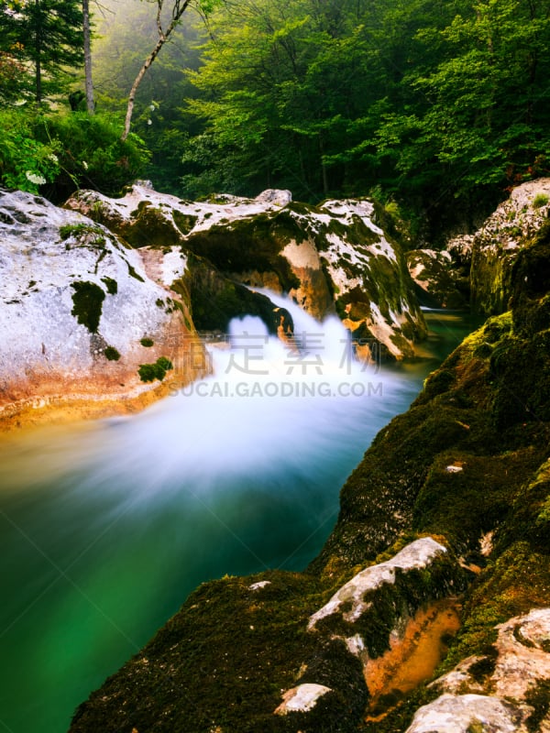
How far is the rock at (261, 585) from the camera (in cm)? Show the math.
Opposite edges: (248, 588), (270, 582)
True size ≈ 10.6 cm
Size in pixels = √((270 - 248)² + (588 - 582)²) = 23 px
Focal length ≈ 390 px
Distance = focal length × true size / size in pixels = 390 × 10.6 / 23 = 179.7 cm
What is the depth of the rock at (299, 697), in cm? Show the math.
Opposite edges: (274, 712), (330, 688)
True size ≈ 16.8 cm
Size in pixels = √((330 - 274)² + (712 - 688)²) = 61 px
Distance = focal length × true size / size in pixels = 390 × 16.8 / 61 = 107.4 cm
